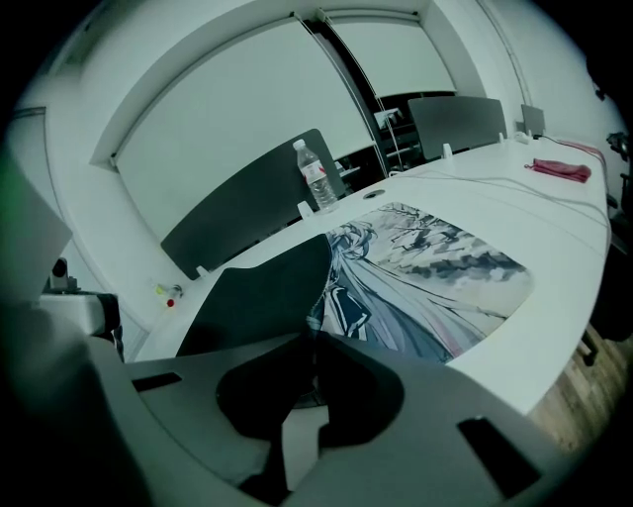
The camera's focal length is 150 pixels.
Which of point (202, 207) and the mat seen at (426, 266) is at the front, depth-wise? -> The mat seen at (426, 266) is closer.
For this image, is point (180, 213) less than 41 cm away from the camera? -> no
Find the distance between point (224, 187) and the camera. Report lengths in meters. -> 0.436 m from the camera.
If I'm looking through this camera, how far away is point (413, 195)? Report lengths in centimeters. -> It's roughly 29.3 cm from the lens.
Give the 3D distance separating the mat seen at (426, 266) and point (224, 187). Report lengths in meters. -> approx 0.577 m
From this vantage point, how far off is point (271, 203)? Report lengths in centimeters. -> 48.5 cm or so.
